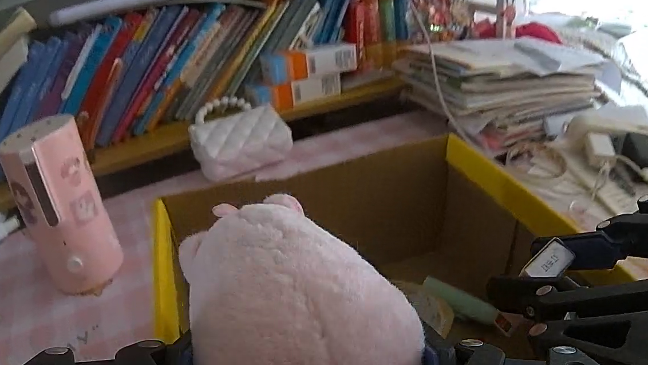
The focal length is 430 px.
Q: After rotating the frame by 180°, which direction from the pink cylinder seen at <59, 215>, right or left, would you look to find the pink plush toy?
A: Left.
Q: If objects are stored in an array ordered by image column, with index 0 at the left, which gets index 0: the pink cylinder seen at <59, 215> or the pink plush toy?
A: The pink cylinder.
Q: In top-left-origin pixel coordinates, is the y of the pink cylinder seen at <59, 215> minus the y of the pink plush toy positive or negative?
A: Negative.
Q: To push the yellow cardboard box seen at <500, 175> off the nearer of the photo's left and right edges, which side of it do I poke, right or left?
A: Left.
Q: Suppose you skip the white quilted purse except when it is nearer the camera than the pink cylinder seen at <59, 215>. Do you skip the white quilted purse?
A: Yes.
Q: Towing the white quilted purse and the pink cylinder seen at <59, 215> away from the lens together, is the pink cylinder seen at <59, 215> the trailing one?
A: Yes.
